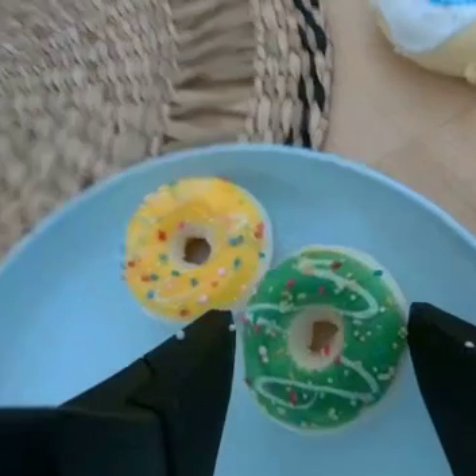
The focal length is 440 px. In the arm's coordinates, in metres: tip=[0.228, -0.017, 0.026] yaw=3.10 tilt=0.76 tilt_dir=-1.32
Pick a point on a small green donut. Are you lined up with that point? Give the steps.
Small green donut: pixel (318, 335)
Spot straight below the gripper: (326, 324)
Offset right in the image: about -0.003 m
Offset up in the image: about -0.001 m
Image right, in the arm's axes = (cos(yaw), sin(yaw)) = (cos(3.10), sin(3.10)) = (-0.999, 0.042)
Image up, in the arm's axes = (-sin(yaw), cos(yaw)) = (-0.042, -0.999)
Move = offset right * image right + offset up * image up = -0.003 * (-0.999, 0.042) + (-0.001) * (-0.042, -0.999) = (0.003, 0.001) m
Goal = tip + move = (0.228, -0.017) + (0.003, 0.001) = (0.231, -0.016) m
Length of the move = sqrt(0.003^2 + 0.001^2) = 0.003 m
Lined up (within 0.02 m)? 0.003 < 0.02, so yes
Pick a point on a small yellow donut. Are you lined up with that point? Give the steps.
Small yellow donut: pixel (196, 250)
Spot straight below the gripper: (326, 324)
Offset right in the image: about -0.039 m
Offset up in the image: about 0.025 m
Image right, in the arm's axes = (cos(yaw), sin(yaw)) = (cos(3.10), sin(3.10)) = (-0.999, 0.042)
Image up, in the arm's axes = (-sin(yaw), cos(yaw)) = (-0.042, -0.999)
Move = offset right * image right + offset up * image up = -0.039 * (-0.999, 0.042) + 0.025 * (-0.042, -0.999) = (0.038, -0.027) m
Goal = tip + move = (0.228, -0.017) + (0.038, -0.027) = (0.266, -0.044) m
Length of the move = sqrt(0.038^2 + (-0.027)^2) = 0.047 m
Lined up (within 0.02 m)? 0.047 >= 0.02, so no
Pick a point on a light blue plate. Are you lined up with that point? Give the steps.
Light blue plate: pixel (50, 336)
Spot straight below the gripper: (326, 324)
Offset right in the image: about -0.093 m
Offset up in the image: about 0.003 m
Image right, in the arm's axes = (cos(yaw), sin(yaw)) = (cos(3.10), sin(3.10)) = (-0.999, 0.042)
Image up, in the arm's axes = (-sin(yaw), cos(yaw)) = (-0.042, -0.999)
Move = offset right * image right + offset up * image up = -0.093 * (-0.999, 0.042) + 0.003 * (-0.042, -0.999) = (0.093, -0.007) m
Goal = tip + move = (0.228, -0.017) + (0.093, -0.007) = (0.321, -0.024) m
Length of the move = sqrt(0.093^2 + (-0.007)^2) = 0.093 m
Lined up (within 0.02 m)? 0.093 >= 0.02, so no
